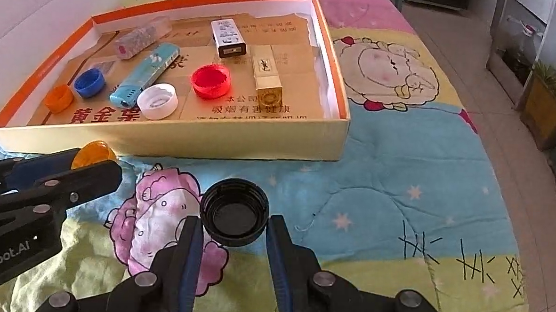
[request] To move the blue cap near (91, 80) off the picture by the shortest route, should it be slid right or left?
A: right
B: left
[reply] B
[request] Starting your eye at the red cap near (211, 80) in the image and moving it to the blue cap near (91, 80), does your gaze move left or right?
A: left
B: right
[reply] A
